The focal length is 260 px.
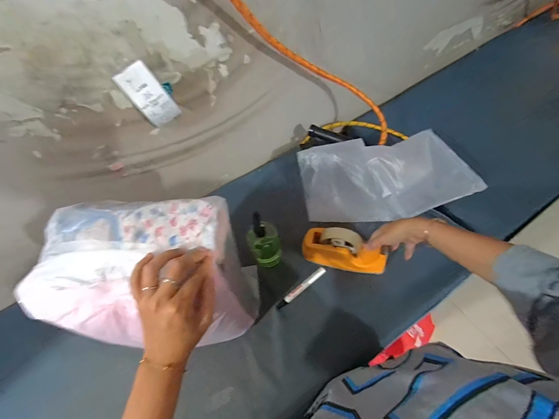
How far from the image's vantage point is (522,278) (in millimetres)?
338

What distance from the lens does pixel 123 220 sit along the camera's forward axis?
0.334m

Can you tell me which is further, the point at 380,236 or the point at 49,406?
the point at 49,406

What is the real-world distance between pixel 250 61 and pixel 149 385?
595 millimetres

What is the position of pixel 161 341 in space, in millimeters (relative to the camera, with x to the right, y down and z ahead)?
(-128, 143, 285)

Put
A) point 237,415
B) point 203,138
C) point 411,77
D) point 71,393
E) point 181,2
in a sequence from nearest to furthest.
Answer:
point 181,2, point 237,415, point 203,138, point 71,393, point 411,77

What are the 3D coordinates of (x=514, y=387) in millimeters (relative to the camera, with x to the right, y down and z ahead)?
(186, 141, 207)

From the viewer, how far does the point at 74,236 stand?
1.106 feet

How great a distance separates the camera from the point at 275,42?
0.525 m

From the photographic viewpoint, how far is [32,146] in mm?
457

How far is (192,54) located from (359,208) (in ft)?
1.751

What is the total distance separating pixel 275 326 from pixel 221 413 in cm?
19.4

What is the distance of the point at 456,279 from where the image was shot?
1.984 feet

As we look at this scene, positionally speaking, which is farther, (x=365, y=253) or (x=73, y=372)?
(x=73, y=372)

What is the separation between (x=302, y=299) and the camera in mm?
628

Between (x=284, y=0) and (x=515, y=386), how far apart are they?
0.670 meters

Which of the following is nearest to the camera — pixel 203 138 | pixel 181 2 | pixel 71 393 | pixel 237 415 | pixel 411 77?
pixel 181 2

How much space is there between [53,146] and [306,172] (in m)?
0.558

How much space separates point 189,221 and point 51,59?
0.330 m

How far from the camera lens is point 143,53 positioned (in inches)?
17.87

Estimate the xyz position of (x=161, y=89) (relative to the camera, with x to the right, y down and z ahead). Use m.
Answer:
(-0.219, -0.224, 0.489)

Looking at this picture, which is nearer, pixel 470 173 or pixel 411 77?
pixel 470 173

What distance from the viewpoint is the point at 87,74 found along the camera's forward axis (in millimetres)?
431
